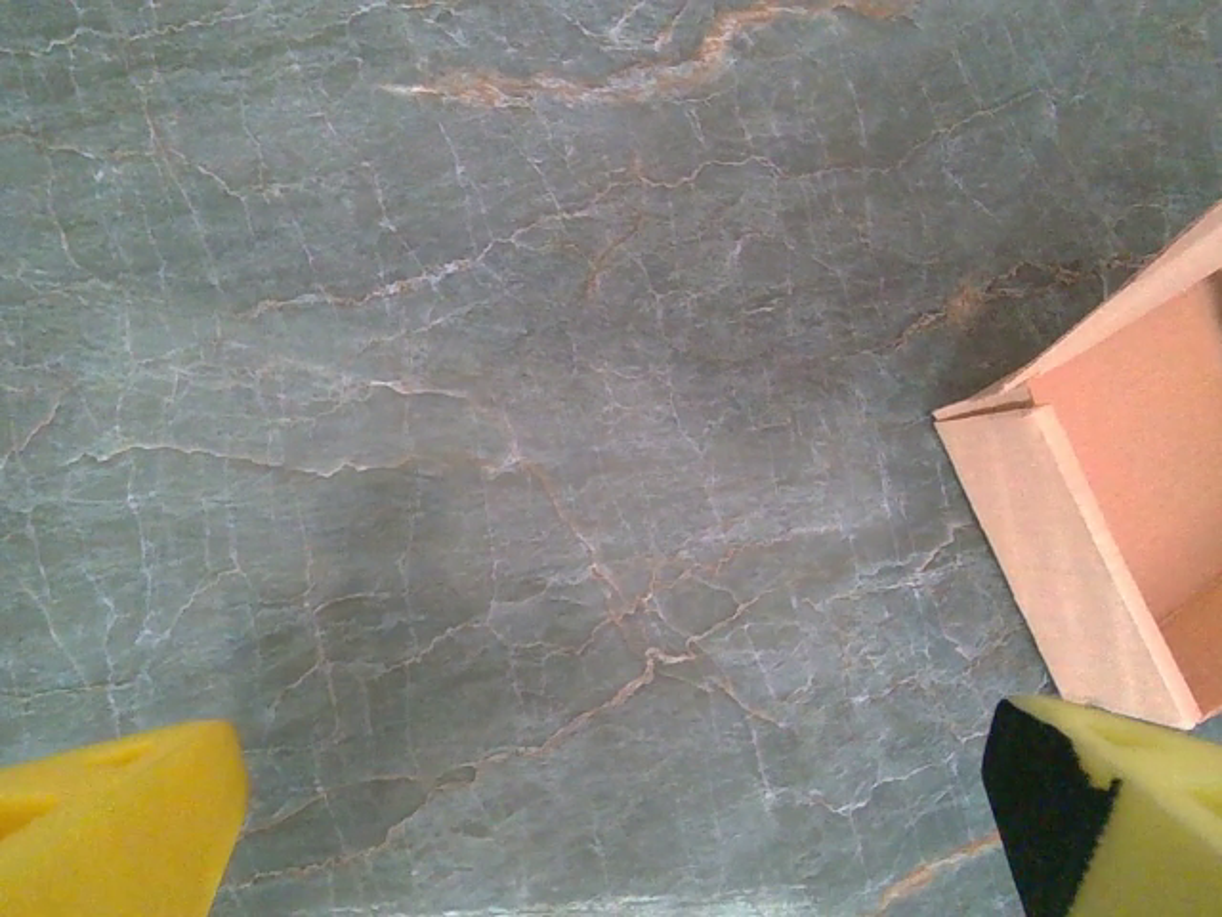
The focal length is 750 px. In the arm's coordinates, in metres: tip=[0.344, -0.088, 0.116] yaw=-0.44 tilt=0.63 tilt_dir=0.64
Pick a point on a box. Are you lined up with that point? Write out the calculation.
Box: pixel (1138, 524)
Where the gripper would land if lowered straight down: (483, 633)
Offset right in the picture ≈ 0.224 m
Offset up in the picture ≈ 0.025 m
Picture right, in the arm's axes = (cos(yaw), sin(yaw)) = (cos(-0.44), sin(-0.44)) = (0.905, -0.426)
Picture up, in the arm's axes = (-sin(yaw), cos(yaw)) = (0.426, 0.905)
Move = offset right * picture right + offset up * picture up = 0.224 * (0.905, -0.426) + 0.025 * (0.426, 0.905) = (0.213, -0.073) m
Goal = tip + move = (0.344, -0.088) + (0.213, -0.073) = (0.557, -0.161) m
Length of the move = sqrt(0.213^2 + (-0.073)^2) = 0.225 m
Lined up (within 0.02 m)? 0.225 >= 0.02, so no
